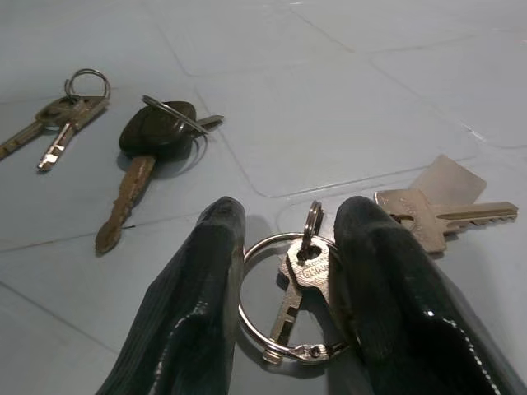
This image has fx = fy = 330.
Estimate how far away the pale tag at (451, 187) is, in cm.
11.9
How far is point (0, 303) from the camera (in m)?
0.10
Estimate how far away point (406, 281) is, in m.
0.06
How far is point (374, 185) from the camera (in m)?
0.13
